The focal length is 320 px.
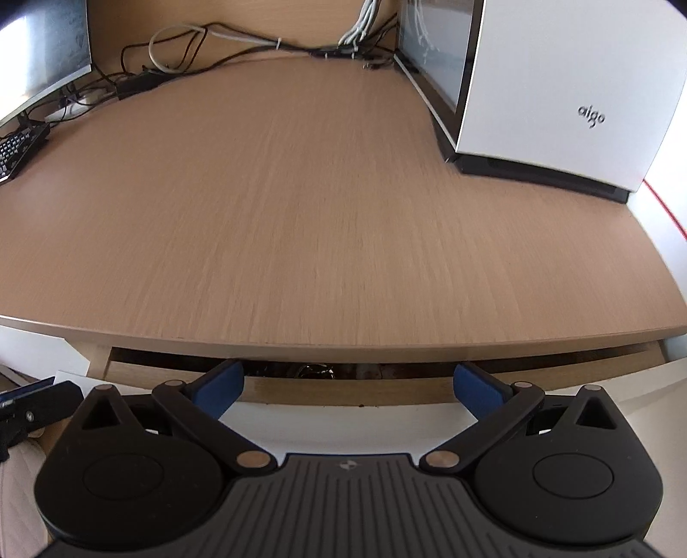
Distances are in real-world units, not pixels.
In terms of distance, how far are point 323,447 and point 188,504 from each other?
0.267 ft

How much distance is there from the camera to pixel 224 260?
0.523 feet

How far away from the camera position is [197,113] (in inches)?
10.61

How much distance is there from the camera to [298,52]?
1.270 ft

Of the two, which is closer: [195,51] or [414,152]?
[414,152]

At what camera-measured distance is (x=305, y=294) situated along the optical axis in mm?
147

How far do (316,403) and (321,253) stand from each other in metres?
0.08

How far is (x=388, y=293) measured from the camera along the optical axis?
146 mm

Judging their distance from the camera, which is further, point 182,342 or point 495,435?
point 182,342

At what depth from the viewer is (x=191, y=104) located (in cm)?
28.7

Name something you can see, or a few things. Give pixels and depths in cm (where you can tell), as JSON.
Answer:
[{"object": "monitor", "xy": [43, 56]}, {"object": "wooden inner wall", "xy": [343, 391], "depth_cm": 13.4}, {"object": "white computer case", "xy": [558, 107]}, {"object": "drawer", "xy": [343, 422]}]

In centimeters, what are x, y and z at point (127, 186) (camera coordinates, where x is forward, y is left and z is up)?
(19.7, 17.4, 8.5)

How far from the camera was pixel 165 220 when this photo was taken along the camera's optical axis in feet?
0.58

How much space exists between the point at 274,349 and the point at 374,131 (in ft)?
0.66

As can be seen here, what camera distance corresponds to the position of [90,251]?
15.7 cm

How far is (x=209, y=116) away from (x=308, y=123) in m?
0.11

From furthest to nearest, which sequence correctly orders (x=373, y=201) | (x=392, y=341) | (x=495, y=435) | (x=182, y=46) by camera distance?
(x=182, y=46) > (x=373, y=201) > (x=392, y=341) > (x=495, y=435)

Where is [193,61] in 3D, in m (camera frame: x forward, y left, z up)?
(0.398, 0.271, 0.405)
